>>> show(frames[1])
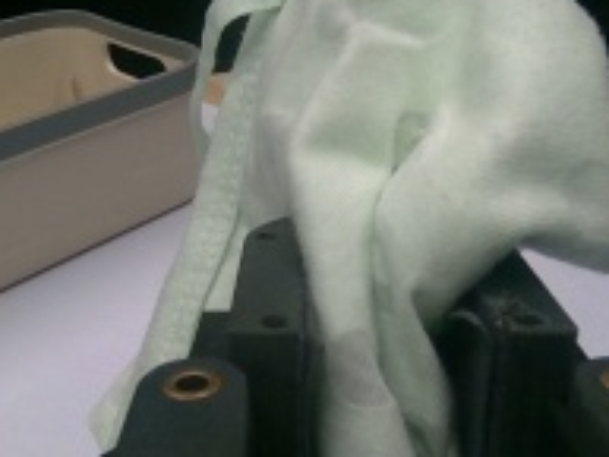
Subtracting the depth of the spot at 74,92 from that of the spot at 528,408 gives -18.0 inches.
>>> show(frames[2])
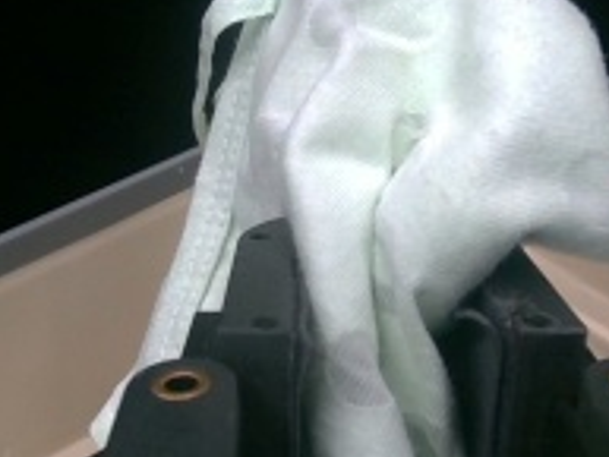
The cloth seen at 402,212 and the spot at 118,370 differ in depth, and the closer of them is the cloth seen at 402,212.
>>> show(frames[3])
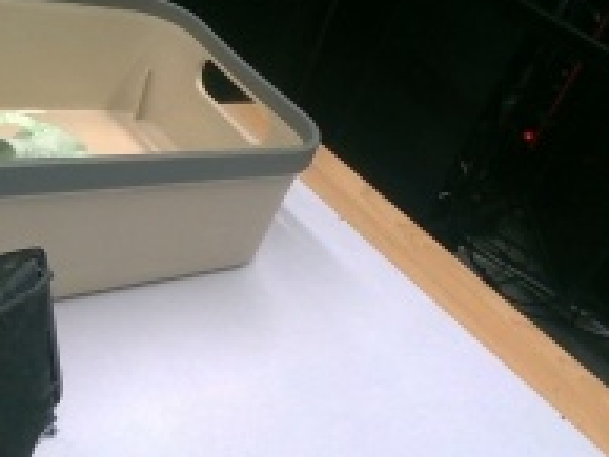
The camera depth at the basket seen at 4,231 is 11.1 inches.
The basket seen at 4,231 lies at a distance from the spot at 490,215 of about 75.1 inches.
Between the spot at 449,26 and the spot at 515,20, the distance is 12.4 inches.
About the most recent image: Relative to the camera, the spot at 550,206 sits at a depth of 78.0 inches.
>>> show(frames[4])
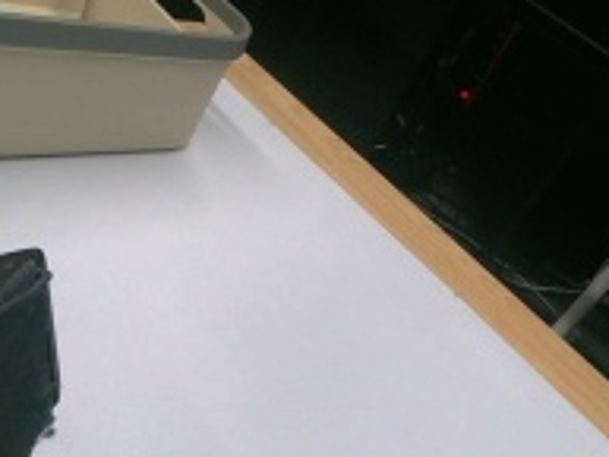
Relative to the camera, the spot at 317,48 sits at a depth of 64.8 inches.
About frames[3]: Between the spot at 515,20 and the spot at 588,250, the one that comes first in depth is the spot at 515,20.
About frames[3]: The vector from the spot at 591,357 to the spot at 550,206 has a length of 17.9 inches.
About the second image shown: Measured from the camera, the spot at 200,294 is 4.7 inches away.
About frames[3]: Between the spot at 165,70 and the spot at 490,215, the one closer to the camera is the spot at 165,70.
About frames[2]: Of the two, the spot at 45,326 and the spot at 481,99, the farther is the spot at 45,326.
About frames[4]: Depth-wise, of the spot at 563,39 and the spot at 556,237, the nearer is the spot at 563,39.
